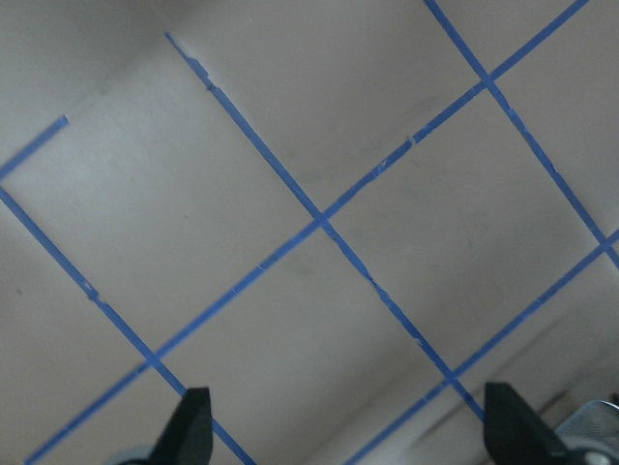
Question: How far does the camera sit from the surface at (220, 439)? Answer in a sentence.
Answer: The depth at the surface at (220, 439) is 19.9 in.

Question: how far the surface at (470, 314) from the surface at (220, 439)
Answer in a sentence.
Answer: The surface at (470, 314) and the surface at (220, 439) sit about 12.5 in from each other.

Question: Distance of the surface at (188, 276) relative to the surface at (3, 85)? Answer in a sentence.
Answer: From the surface at (3, 85) to the surface at (188, 276) it is 10.6 in.

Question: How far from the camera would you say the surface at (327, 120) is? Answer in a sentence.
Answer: The surface at (327, 120) appears at a camera distance of 19.0 in.

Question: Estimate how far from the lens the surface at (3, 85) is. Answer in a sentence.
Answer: From the lens, the surface at (3, 85) is about 17.9 in away.

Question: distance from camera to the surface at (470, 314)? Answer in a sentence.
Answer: The surface at (470, 314) is at a depth of 20.3 in.

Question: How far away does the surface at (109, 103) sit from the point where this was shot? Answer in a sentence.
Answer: From the lens, the surface at (109, 103) is about 18.3 in away.

